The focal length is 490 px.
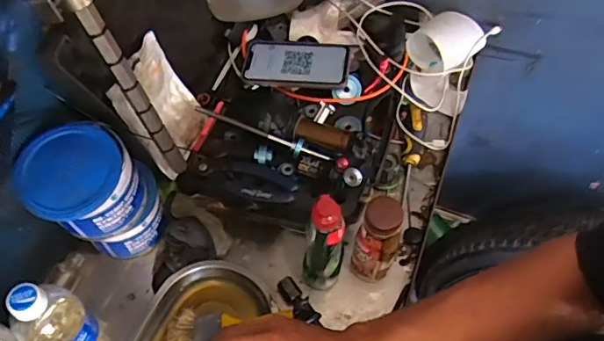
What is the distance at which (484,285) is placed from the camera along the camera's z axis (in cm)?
44.0

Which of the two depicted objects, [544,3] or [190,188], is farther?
[544,3]

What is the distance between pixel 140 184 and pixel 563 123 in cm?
77.9

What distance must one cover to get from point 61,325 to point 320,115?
412mm

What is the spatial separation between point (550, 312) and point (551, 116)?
0.61 m

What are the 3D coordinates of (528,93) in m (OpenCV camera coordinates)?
(0.413, -0.140, 0.901)

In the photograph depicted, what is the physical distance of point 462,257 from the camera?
1067mm

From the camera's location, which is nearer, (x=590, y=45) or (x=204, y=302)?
(x=204, y=302)

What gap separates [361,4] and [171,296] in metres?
0.50

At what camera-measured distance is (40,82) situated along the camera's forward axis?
1.647 feet

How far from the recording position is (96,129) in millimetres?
509

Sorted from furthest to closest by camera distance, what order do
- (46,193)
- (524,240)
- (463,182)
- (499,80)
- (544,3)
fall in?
(463,182)
(524,240)
(499,80)
(544,3)
(46,193)

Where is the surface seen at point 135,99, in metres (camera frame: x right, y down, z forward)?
(-0.179, -0.076, 0.530)

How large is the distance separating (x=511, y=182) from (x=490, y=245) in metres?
0.18

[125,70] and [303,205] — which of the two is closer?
[125,70]

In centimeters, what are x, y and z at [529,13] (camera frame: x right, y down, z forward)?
(35.5, -24.5, 77.0)

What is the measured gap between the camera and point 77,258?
2.008ft

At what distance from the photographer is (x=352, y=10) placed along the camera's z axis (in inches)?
30.09

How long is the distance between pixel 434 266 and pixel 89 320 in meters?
0.80

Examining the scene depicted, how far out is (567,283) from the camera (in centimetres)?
42.0

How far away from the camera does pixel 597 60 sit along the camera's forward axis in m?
0.81

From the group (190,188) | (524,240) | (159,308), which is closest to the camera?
(159,308)

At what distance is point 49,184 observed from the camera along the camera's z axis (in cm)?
49.0
